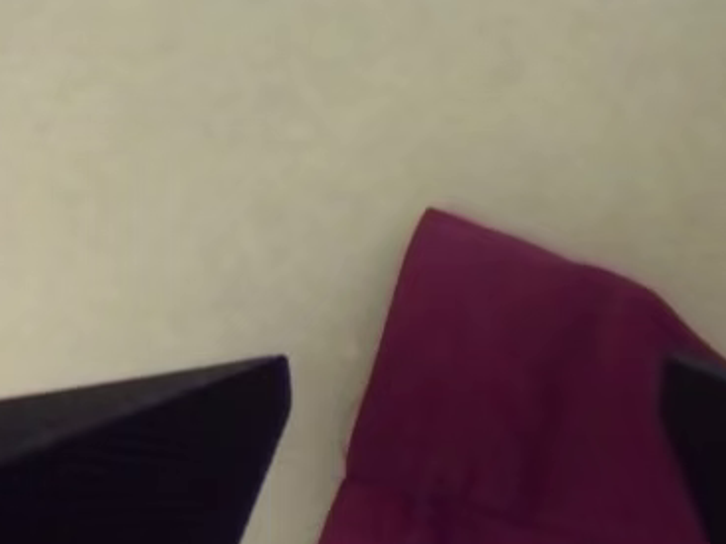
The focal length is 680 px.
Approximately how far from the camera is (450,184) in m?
0.175

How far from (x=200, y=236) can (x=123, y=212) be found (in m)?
0.025

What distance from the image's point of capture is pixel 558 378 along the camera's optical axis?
160 mm

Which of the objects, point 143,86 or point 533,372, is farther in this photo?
point 143,86

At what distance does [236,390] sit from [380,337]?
0.078 metres

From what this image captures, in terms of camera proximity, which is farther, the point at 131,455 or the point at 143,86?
the point at 143,86

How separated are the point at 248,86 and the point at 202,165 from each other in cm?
2.6

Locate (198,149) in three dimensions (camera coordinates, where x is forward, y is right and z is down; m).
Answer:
(0.183, -0.046, -0.033)

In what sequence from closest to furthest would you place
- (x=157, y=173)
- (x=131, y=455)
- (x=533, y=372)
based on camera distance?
(x=131, y=455) → (x=533, y=372) → (x=157, y=173)

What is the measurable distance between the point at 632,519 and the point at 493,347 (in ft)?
0.184

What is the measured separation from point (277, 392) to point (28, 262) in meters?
0.110

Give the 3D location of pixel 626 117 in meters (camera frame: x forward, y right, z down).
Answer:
(0.175, 0.072, -0.042)

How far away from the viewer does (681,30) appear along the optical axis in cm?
17.8

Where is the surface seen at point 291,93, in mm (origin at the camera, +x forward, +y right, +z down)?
(183, -20, -48)

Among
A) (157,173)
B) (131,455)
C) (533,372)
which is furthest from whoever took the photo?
(157,173)

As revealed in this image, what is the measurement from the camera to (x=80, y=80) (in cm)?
19.0

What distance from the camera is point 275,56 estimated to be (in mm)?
185

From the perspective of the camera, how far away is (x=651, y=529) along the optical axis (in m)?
0.151

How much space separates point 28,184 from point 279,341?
0.296 ft

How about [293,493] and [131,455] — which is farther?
[293,493]

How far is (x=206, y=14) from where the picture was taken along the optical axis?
190 millimetres

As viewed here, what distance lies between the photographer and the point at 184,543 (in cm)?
8.3

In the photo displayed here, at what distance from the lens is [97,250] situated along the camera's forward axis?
0.591 ft
